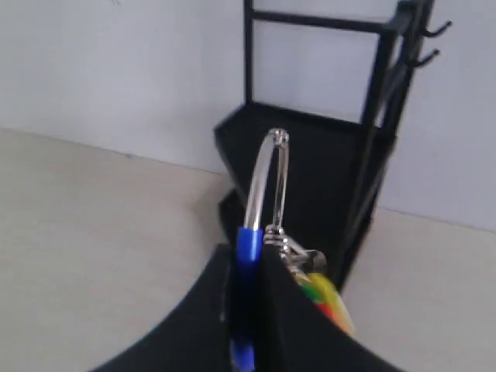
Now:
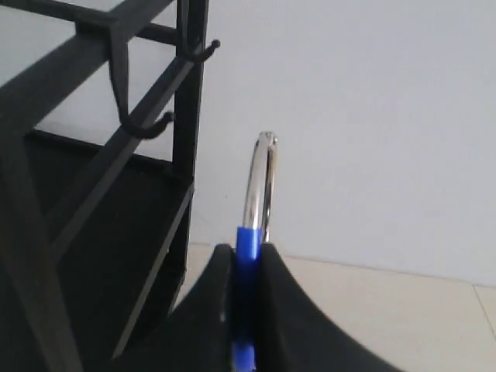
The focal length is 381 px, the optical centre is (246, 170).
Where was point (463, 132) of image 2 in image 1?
out of view
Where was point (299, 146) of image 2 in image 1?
[483, 126]
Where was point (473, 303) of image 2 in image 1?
out of view
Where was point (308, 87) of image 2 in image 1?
[494, 74]
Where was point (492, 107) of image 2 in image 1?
out of view
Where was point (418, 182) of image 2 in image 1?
out of view
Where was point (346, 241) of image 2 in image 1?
out of view
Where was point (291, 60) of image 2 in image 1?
[479, 54]
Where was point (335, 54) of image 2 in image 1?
out of view
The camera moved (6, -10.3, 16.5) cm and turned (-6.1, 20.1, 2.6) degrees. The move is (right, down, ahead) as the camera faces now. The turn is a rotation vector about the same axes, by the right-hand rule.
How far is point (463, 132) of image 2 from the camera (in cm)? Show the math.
Same point in image 1: out of view, so can't triangulate
Estimated depth ≈ 39.6 cm
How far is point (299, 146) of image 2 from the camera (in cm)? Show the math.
Same point in image 1: (483, 126)
Lens distortion: small
With the camera's turn undone = (483, 126) rotated by (6.1, -20.1, -2.6) degrees = (325, 86)
Parallax in y = 86 - 146 = -60 px
Pixels from centre = 86 - 170 = -84 px
Depth = (focal length · move down - pixels from centre · move ahead) / parallax = (381 · (-10.3) - (-84) · 16.5) / (-60) = (-3924.3 - (-1386)) / (-60) = -2538.3 / (-60) = 42.3 cm
